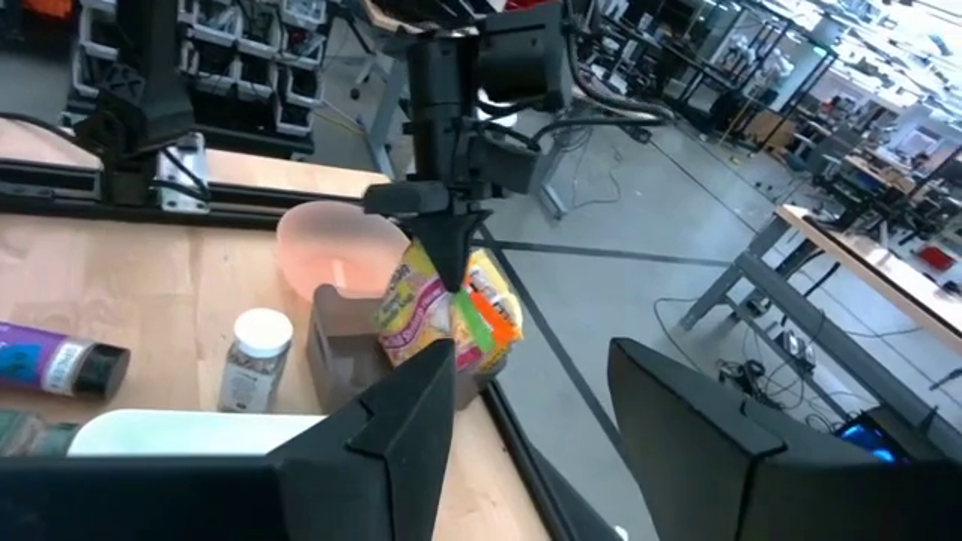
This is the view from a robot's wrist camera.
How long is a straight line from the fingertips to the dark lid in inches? 17
